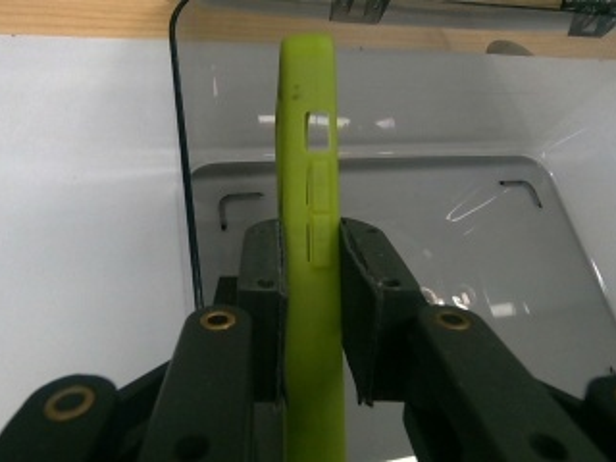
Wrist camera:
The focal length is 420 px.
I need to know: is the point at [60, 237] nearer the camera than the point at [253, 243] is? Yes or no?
No.
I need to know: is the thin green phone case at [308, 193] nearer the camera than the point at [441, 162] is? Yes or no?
Yes.
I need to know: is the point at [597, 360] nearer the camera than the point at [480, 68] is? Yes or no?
No.
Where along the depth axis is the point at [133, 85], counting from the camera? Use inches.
8.5
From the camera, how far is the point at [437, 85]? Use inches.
8.0
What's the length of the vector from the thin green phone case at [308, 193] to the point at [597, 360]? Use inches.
8.2
